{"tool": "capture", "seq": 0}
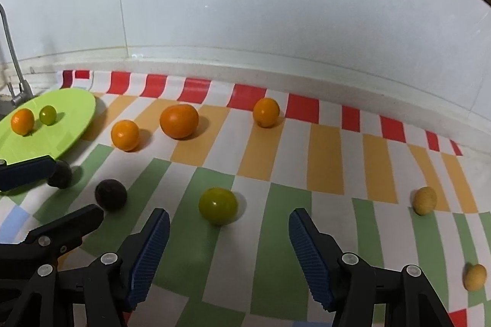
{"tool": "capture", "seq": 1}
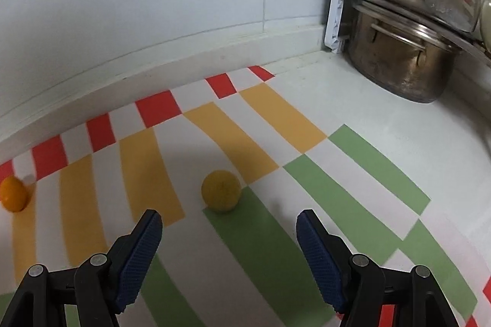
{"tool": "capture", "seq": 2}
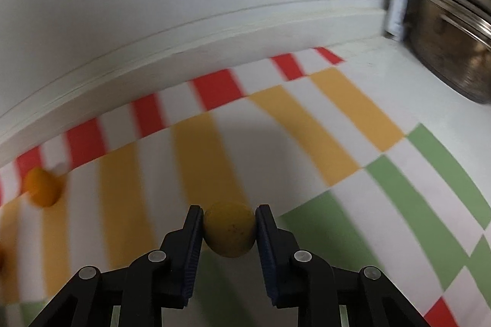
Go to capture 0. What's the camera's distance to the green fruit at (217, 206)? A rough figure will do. Around 17 cm.
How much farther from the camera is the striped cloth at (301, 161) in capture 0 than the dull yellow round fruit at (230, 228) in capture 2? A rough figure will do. 13 cm.
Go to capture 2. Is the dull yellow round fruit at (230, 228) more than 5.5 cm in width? No.
